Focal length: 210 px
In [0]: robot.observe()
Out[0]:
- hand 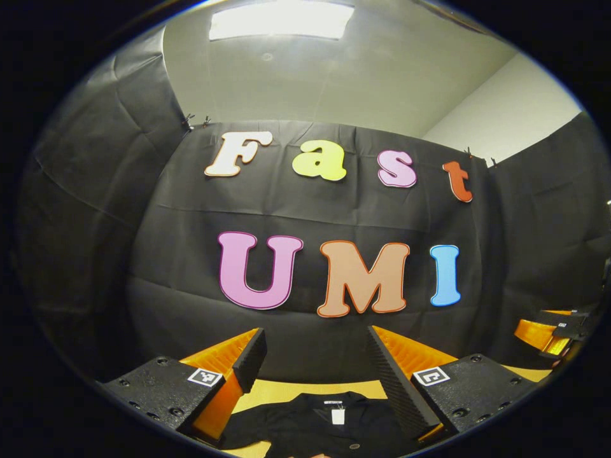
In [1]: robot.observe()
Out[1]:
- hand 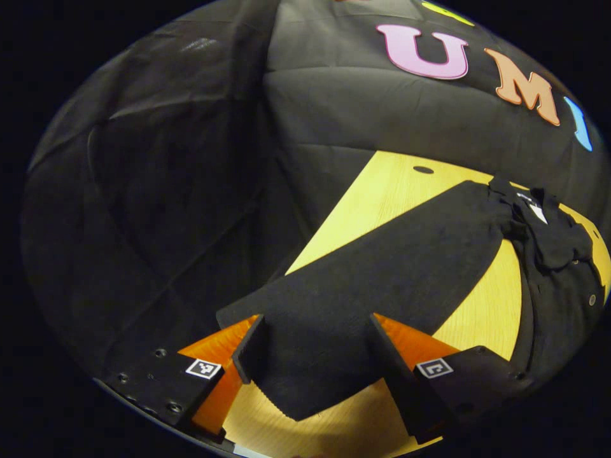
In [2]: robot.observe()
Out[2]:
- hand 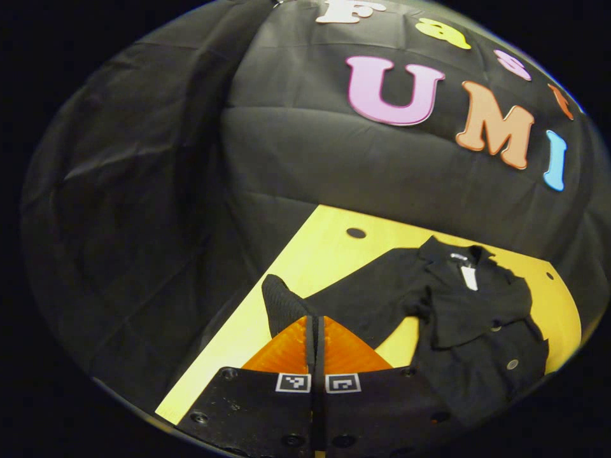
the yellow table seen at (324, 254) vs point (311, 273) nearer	point (311, 273)
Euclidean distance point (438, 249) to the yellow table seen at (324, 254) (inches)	11.9
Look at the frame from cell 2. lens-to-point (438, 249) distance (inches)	17.1
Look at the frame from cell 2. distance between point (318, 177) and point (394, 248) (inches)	14.6
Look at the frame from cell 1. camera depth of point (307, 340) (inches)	4.8
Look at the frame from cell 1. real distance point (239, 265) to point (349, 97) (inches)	28.0
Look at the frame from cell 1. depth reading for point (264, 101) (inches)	24.3
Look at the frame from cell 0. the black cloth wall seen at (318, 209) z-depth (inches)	30.3
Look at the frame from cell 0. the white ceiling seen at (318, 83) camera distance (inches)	62.5
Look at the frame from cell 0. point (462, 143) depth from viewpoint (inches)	50.8
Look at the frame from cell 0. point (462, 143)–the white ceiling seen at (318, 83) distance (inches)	63.1
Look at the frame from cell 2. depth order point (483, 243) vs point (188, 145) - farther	point (483, 243)
